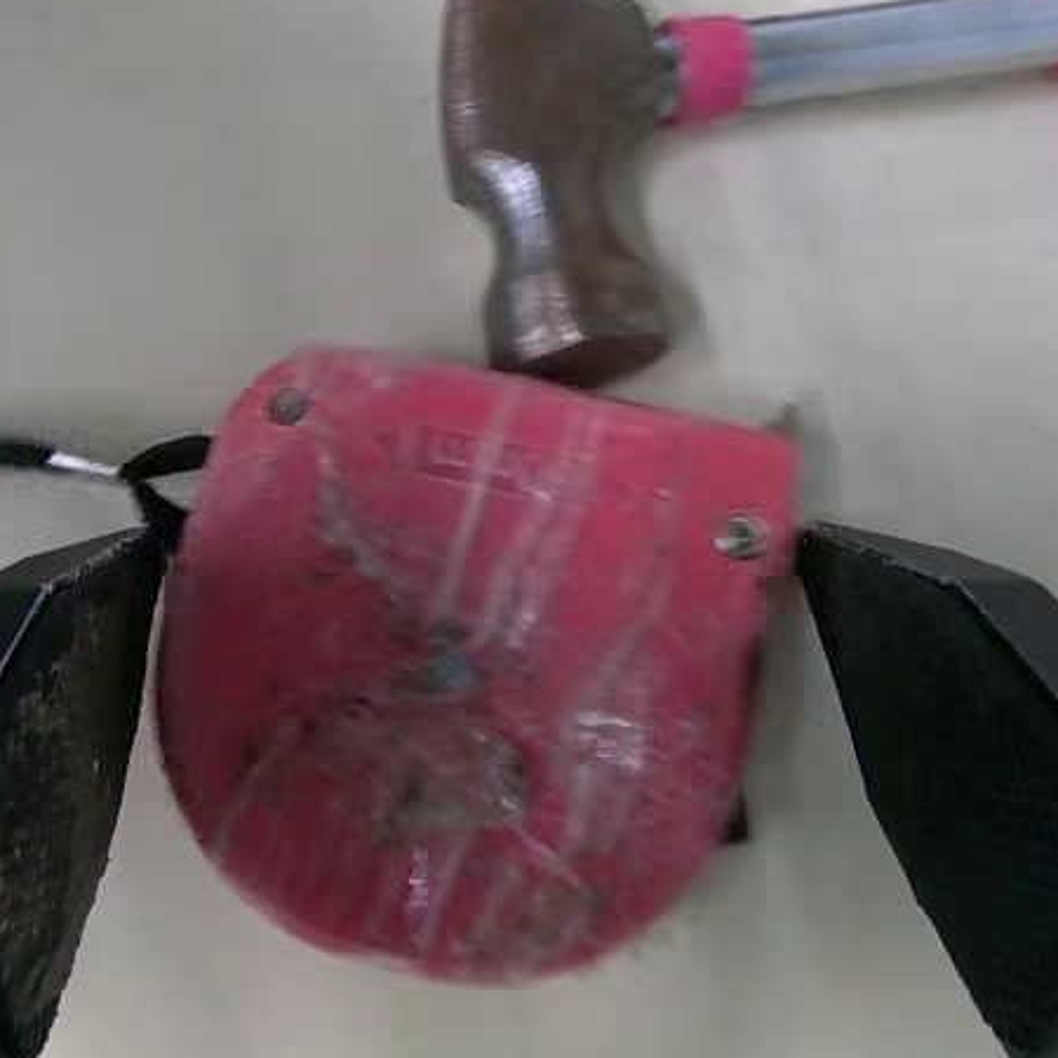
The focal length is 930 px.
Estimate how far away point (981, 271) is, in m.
0.11
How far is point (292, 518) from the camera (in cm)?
8.9
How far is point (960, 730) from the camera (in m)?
0.07
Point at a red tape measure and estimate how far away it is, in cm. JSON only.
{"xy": [459, 715], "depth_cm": 8.5}
